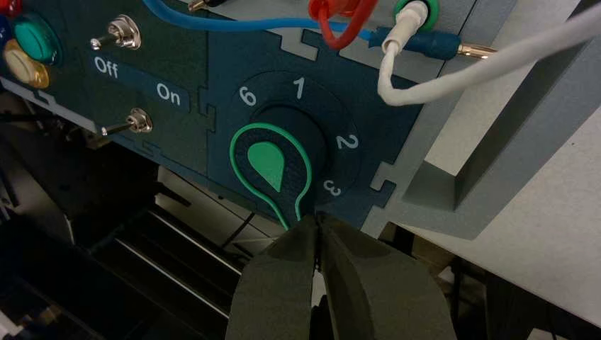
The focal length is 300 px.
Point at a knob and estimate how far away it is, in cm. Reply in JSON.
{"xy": [278, 148], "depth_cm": 12.8}
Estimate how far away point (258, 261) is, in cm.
8.6
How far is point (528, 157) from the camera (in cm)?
10.8
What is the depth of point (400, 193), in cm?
13.9
